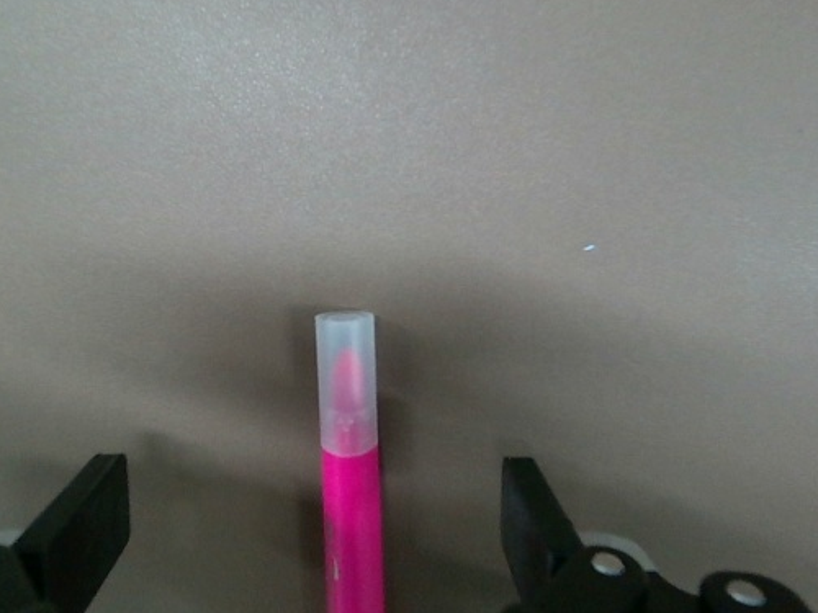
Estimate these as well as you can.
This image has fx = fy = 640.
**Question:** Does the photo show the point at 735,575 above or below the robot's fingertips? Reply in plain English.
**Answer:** The point at 735,575 appears below the robot's fingertips in the photo.

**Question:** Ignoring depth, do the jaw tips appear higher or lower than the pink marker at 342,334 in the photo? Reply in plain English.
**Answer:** In the photo, the jaw tips appear lower than the pink marker at 342,334.

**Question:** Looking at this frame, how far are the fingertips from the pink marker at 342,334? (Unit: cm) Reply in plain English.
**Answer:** 3.7cm, roughly.

